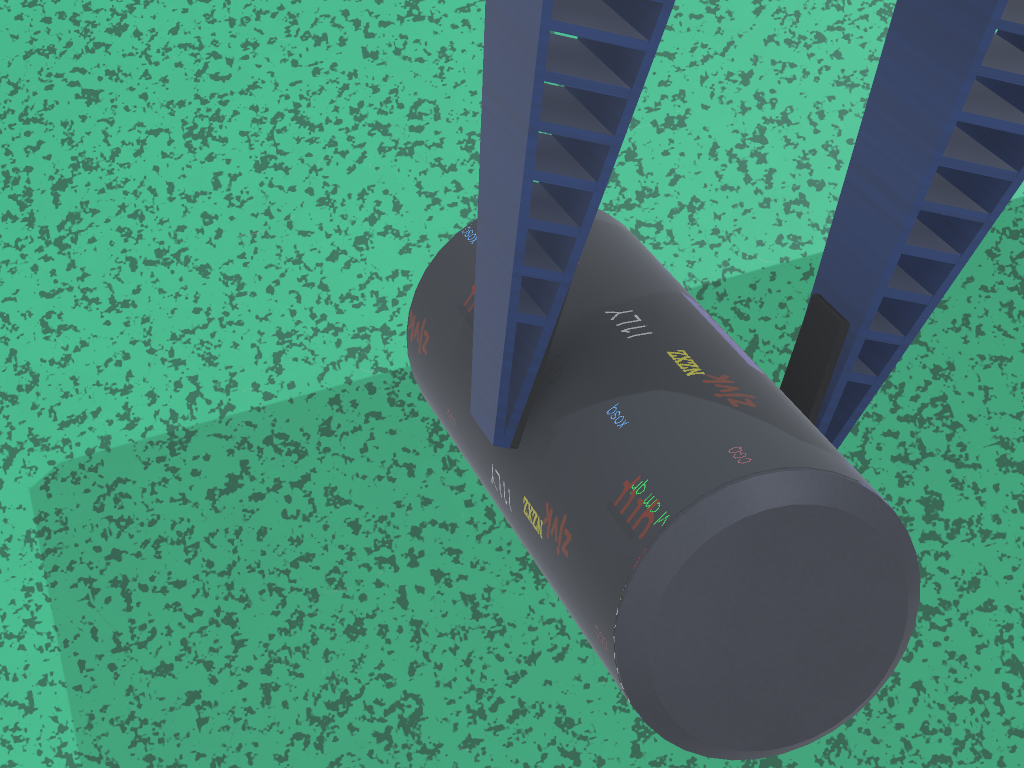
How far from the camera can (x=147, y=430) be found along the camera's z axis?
1709 mm

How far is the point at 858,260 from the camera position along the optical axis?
515 millimetres

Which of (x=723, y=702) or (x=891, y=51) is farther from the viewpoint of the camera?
(x=891, y=51)

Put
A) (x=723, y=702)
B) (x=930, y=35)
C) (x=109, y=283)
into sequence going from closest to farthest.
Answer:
(x=723, y=702) → (x=930, y=35) → (x=109, y=283)

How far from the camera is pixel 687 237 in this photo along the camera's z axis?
67.94 inches

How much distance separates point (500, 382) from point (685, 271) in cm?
122.6

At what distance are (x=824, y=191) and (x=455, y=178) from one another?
0.740 feet

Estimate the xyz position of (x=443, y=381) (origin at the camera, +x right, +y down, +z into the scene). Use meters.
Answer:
(-0.013, 0.000, 0.544)

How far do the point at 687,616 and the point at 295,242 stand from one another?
4.315ft

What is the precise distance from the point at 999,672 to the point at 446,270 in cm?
107.9

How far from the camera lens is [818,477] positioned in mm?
456

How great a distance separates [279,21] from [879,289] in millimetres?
1356

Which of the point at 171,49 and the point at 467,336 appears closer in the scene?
the point at 467,336

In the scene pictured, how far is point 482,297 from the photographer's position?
503 millimetres

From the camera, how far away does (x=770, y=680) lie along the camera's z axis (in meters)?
0.466

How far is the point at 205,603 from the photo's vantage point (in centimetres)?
165.4

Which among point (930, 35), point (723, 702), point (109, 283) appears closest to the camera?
point (723, 702)

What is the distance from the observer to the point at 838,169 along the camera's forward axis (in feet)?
5.691

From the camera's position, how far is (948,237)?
1.688ft

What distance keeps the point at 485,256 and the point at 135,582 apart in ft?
3.914

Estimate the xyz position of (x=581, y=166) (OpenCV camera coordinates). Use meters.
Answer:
(0.012, -0.037, 0.488)

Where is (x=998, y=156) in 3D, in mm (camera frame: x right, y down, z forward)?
(86, -40, 511)
